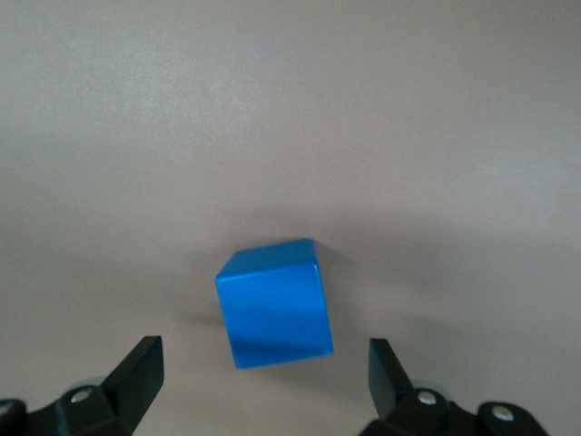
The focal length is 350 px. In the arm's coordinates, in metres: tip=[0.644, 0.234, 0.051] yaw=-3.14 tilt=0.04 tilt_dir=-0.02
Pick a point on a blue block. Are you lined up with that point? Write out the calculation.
Blue block: pixel (269, 286)
Going straight down, the gripper lands at: (270, 343)
Gap right in the image ≈ 0.000 m
Gap up in the image ≈ 0.029 m
Image right, in the arm's axes = (cos(yaw), sin(yaw)) = (cos(-3.14), sin(-3.14)) = (-1.000, -0.002)
Image up, in the arm's axes = (-sin(yaw), cos(yaw)) = (0.002, -1.000)
Move = gap right × image right + gap up × image up = 0.000 × (-1.000, -0.002) + 0.029 × (0.002, -1.000) = (0.000, -0.029) m
Goal = tip + move = (0.644, 0.234) + (0.000, -0.029) = (0.644, 0.205) m
Length of the move = √(0.000² + (-0.029)²) = 0.029 m
Lined up (within 0.02 m)? 0.029 ≥ 0.02, so no
